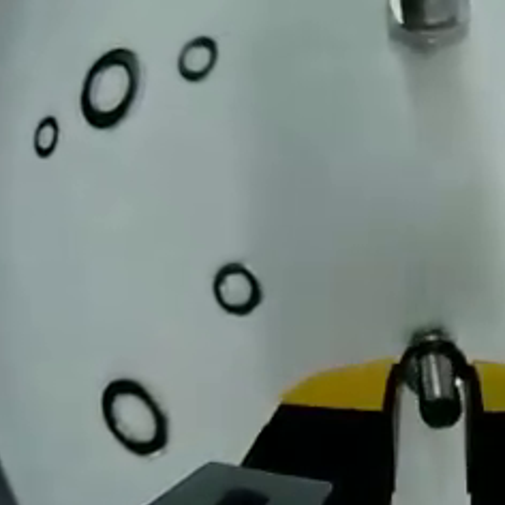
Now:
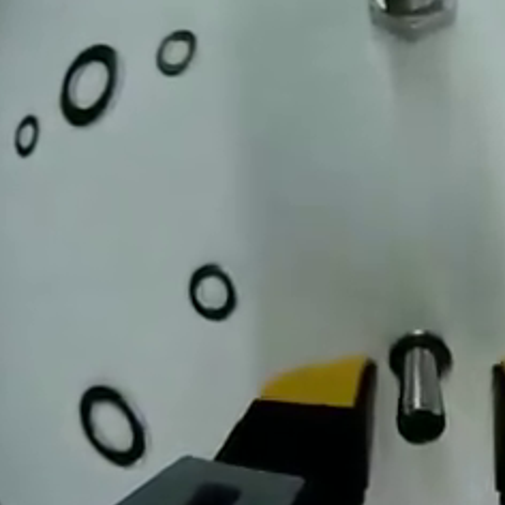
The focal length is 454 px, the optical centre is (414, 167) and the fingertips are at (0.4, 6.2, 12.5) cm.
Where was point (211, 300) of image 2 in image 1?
[235, 296]
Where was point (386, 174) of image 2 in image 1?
[401, 181]
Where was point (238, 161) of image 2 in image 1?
[259, 165]
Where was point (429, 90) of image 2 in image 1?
[442, 100]
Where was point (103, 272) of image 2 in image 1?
[126, 270]
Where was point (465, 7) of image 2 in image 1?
[476, 17]
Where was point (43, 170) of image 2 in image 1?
[63, 170]
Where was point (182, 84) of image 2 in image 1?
[203, 89]
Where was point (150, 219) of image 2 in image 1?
[173, 219]
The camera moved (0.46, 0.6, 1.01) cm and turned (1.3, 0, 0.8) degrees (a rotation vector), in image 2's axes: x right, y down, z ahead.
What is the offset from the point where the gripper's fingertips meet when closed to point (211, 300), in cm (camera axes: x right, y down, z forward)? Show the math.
Same point in image 1: (235, 296)
Lens distortion: too large to triangulate
Estimated depth ≈ 13.8 cm
Right of the camera ≈ -6.9 cm
Down from the camera ≈ 4.5 cm
Offset = (right, down, depth) − fingertips = (-6.9, 4.5, 13.8) − (0.4, 6.2, 12.5) = (-7.3, -1.7, 1.3) cm
Between the fingers? no
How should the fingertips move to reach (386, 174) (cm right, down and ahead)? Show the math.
Same point in image 1: (401, 181)
Lens distortion: small
Without the rotation = (401, 181) rotated by (-1.3, 0, -0.8) degrees = (401, 191)
Parallax in y = 191 − 174 = 17 px
Pixels from centre = 191 − 167 = 24 px
Depth = (focal length × move down − pixels from centre × move ahead) / parallax = (454 × 0.6 − 24 × 1.01) / 17 = (272.4 − 24.24) / 17 = 248.16 / 17 = 14.6 cm
Right of the camera = (x − centre x) × depth / focal length = (386 − 414) × 14.6 / 454 = -0.9 cm
Down from the camera = (y − centre y) × depth / focal length = (174 − 167) × 14.6 / 454 = 0.2 cm
Offset = (right, down, depth) − fingertips = (-0.9, 0.2, 14.6) − (0.4, 6.2, 12.5) = (-1.3, -6.0, 2.1) cm
Between the fingers? no
